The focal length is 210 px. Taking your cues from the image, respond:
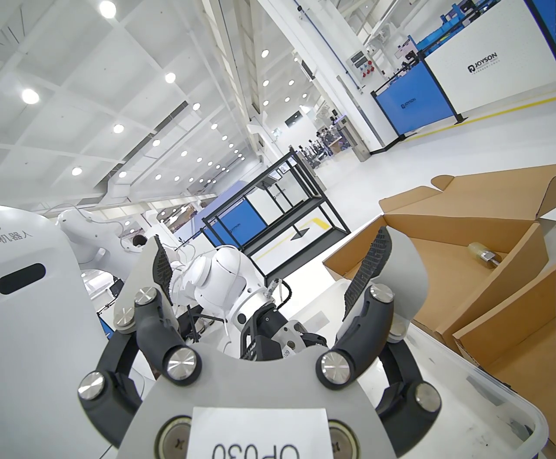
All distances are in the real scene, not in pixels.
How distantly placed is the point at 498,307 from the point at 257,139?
20.061 feet

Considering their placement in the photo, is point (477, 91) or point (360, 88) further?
point (360, 88)

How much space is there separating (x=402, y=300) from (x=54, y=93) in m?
4.33

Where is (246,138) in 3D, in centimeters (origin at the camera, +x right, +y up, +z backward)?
(-68.0, 253.0, -602.5)

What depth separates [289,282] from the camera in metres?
0.75

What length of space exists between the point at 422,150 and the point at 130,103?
4.83 meters

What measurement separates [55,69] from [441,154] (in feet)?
16.25

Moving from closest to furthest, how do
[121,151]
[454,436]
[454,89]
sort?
[454,436] < [454,89] < [121,151]

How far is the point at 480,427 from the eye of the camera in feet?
0.61

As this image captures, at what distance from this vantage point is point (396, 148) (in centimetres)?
368.9

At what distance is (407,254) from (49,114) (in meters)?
4.45

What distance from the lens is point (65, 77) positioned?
2.64m

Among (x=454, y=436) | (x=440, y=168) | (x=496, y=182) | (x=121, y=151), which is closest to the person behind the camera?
(x=454, y=436)

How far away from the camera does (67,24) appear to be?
7.410 feet

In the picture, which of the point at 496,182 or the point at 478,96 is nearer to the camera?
the point at 496,182

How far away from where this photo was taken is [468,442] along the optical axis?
0.595 ft

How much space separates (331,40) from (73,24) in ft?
11.98

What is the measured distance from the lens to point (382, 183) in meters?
2.81

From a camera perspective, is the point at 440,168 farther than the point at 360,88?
No

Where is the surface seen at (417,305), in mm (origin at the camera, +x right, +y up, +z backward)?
(57, -31, -80)

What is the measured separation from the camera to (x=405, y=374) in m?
0.07

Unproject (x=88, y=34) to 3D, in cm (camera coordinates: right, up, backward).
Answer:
(-237.9, 253.5, -249.9)

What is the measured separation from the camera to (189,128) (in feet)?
16.76
